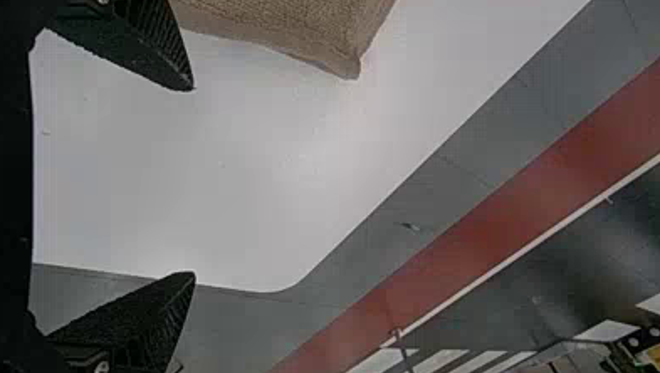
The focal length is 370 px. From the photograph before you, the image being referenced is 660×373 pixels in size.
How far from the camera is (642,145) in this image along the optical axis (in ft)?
6.44

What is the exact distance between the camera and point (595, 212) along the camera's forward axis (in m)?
2.43

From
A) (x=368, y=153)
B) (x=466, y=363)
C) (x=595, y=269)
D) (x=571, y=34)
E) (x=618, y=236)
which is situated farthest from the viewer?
(x=466, y=363)

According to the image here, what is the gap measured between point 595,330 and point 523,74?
5.73 meters

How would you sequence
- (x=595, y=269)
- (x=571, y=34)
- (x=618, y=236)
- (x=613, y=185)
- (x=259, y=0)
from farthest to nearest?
(x=595, y=269) → (x=618, y=236) → (x=613, y=185) → (x=571, y=34) → (x=259, y=0)

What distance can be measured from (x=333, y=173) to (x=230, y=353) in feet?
8.32

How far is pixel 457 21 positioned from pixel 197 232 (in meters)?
0.27

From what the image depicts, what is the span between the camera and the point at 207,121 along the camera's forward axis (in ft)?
0.82

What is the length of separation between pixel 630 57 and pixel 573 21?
426 millimetres

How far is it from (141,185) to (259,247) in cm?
13.0

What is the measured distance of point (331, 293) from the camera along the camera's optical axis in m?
2.23

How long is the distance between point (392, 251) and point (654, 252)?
308.4 centimetres

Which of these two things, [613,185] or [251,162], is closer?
[251,162]

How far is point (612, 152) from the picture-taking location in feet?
6.32

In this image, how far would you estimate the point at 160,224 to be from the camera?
0.31 metres

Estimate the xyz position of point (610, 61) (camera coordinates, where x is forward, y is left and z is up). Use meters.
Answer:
(1.430, -1.138, 0.508)

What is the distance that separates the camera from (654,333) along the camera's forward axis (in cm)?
628.2

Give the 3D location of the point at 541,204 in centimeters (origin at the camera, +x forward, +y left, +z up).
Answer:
(212.7, -125.7, -10.4)

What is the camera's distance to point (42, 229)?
0.28 metres

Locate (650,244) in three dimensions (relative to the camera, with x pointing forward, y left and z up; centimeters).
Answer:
(321.4, -290.4, -52.5)

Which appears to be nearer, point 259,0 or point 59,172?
point 259,0

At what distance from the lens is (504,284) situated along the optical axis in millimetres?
2942

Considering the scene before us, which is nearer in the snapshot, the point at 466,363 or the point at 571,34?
the point at 571,34
